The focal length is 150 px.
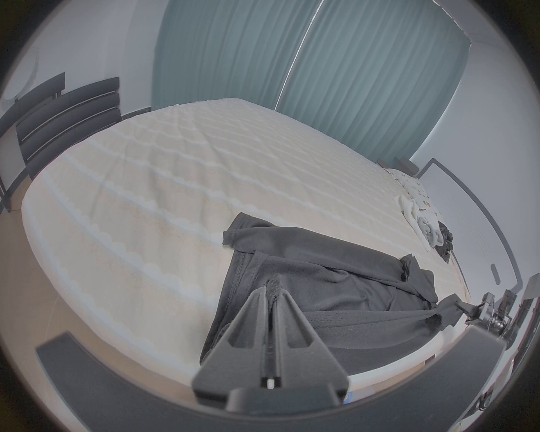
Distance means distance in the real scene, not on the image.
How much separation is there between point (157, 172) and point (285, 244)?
268 mm

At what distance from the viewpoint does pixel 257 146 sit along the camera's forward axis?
42.8 centimetres

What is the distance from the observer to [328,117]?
1.268 metres

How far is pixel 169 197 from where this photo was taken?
0.676 feet

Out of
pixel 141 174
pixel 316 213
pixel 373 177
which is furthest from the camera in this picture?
pixel 373 177

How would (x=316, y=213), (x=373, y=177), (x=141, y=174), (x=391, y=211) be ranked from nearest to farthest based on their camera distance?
(x=141, y=174)
(x=316, y=213)
(x=391, y=211)
(x=373, y=177)

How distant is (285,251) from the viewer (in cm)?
20.1

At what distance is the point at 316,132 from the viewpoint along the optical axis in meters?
0.980

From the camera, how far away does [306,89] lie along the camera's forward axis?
112.3 centimetres

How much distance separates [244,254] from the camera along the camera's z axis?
186mm

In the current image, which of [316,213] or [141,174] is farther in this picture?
[316,213]

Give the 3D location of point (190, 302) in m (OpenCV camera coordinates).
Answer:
(-0.085, 0.093, 0.132)

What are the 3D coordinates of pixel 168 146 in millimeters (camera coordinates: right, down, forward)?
(-245, -169, 292)

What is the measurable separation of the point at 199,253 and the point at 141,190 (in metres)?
0.154

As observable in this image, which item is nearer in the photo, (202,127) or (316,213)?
(316,213)

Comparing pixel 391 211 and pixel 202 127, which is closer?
pixel 202 127

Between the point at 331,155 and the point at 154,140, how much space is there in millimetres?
741

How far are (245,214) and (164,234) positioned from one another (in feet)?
0.389

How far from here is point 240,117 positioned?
60.7cm

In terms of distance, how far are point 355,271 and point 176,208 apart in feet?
1.012

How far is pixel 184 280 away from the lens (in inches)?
5.67

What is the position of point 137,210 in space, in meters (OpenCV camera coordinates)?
(-0.194, -0.008, 0.170)

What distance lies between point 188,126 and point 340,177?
563 millimetres
